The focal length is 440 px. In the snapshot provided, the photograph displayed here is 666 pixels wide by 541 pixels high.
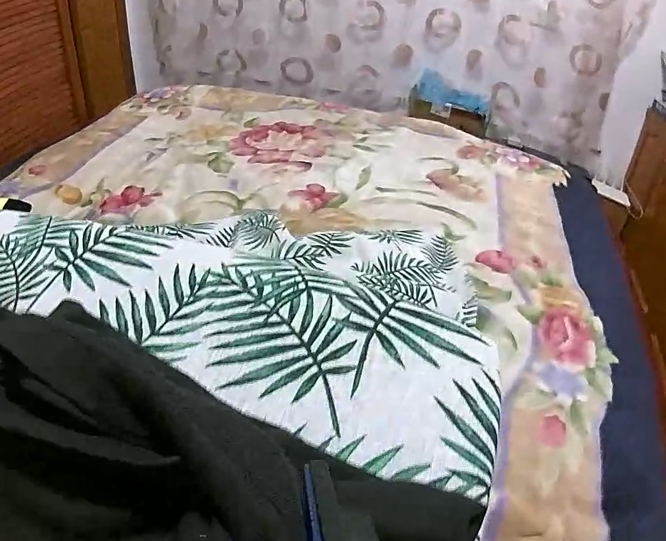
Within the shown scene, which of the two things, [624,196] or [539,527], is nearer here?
[539,527]

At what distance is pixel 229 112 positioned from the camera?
4.526 feet

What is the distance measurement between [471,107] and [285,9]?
0.919 m

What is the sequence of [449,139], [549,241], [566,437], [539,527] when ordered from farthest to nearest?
[449,139] → [549,241] → [566,437] → [539,527]

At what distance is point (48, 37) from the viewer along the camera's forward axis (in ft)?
3.266

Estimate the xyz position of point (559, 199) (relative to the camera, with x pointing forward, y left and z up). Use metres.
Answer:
(1.188, -0.649, 0.226)

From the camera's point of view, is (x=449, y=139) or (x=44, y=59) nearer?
(x=44, y=59)

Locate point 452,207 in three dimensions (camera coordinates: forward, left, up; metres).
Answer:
(1.046, -0.282, 0.154)

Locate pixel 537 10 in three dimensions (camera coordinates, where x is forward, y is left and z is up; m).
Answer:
(1.522, -0.862, 1.110)

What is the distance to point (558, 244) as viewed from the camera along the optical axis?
997 mm

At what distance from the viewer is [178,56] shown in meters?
2.093

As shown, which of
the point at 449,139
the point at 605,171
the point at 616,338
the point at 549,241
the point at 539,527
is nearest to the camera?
the point at 539,527

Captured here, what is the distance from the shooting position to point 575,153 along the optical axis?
1.792m

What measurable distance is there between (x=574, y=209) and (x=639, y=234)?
0.739 meters

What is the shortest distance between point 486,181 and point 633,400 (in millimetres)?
728

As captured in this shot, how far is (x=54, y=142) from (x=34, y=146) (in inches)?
2.61

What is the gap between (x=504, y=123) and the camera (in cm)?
184.3

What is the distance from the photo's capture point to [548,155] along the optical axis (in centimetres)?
184.3

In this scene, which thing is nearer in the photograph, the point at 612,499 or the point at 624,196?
the point at 612,499

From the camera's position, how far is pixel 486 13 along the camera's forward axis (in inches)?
63.24

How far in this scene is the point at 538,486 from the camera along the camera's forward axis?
18.13 inches

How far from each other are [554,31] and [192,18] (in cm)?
164.9

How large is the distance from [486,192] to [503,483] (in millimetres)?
830
